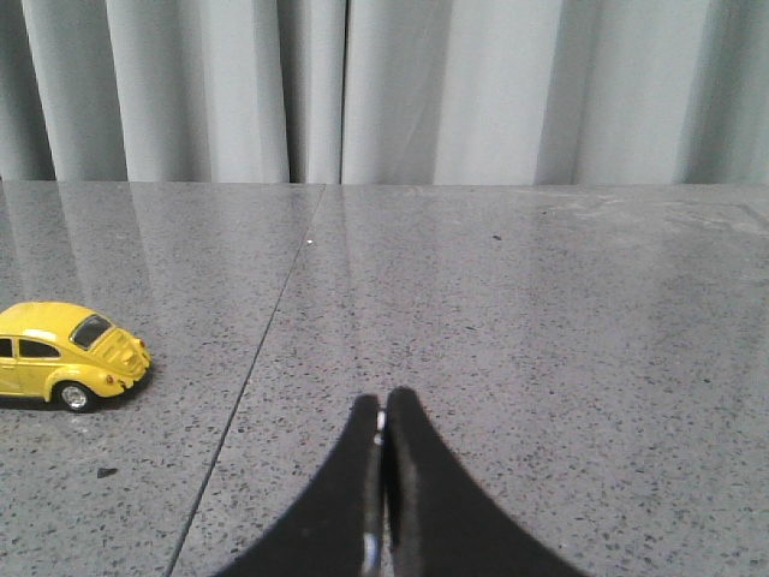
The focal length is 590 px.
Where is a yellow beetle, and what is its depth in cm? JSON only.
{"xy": [66, 355], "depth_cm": 27.7}
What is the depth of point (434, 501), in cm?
7.5
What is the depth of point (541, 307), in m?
0.388
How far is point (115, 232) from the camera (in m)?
0.522
